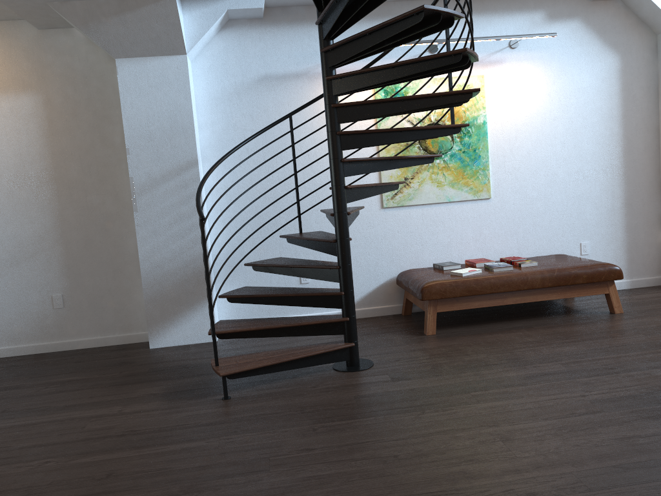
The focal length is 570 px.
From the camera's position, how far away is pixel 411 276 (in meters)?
5.27

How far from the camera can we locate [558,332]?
4.57 meters

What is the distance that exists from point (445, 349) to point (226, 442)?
1.96 m

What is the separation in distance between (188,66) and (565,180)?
3799 millimetres

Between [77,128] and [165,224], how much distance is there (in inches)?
47.8

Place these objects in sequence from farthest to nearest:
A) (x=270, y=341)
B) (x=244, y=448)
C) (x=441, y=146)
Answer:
(x=441, y=146)
(x=270, y=341)
(x=244, y=448)

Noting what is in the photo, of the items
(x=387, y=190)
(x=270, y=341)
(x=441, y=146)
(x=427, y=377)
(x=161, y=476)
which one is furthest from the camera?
(x=441, y=146)

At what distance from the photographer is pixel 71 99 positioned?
515 centimetres

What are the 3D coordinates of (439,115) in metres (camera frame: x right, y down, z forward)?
(1.05, -1.28, 5.55)

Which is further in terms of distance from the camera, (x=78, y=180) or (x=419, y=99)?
(x=78, y=180)

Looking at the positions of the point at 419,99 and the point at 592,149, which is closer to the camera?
the point at 419,99

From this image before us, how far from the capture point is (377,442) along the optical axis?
2882 millimetres

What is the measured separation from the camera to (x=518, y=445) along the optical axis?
8.95 feet

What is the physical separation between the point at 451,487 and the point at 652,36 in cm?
531

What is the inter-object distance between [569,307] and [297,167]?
288cm

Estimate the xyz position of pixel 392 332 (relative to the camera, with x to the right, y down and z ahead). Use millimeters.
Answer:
(539, 736, 5003)

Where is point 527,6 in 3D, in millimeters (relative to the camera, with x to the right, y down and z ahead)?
(1909, -2342, 5560)

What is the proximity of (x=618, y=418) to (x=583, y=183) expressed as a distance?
3430 millimetres

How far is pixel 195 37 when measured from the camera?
4.94m

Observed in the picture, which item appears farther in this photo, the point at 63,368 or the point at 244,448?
the point at 63,368

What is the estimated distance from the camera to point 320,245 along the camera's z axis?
14.2 ft

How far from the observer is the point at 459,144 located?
560 cm

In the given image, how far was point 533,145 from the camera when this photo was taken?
5.70 metres
